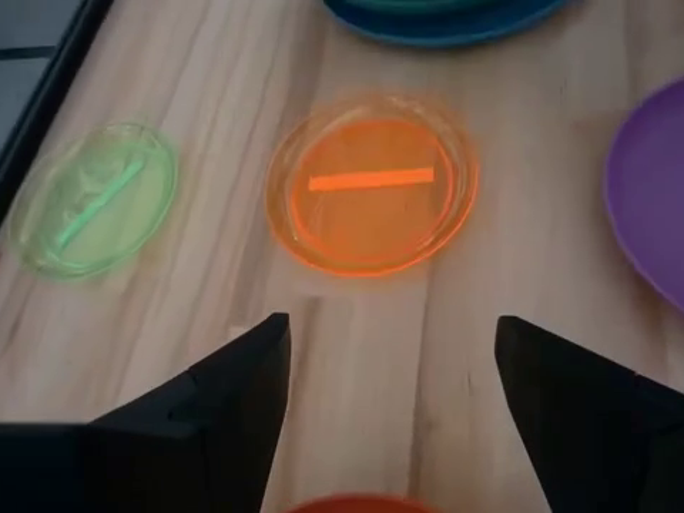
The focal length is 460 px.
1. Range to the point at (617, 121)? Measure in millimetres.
310
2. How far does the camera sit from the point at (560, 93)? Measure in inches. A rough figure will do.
13
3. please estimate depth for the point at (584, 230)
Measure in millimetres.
285
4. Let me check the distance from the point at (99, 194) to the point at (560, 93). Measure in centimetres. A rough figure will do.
37
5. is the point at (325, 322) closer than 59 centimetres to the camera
Yes.
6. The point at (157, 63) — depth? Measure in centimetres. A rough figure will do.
45
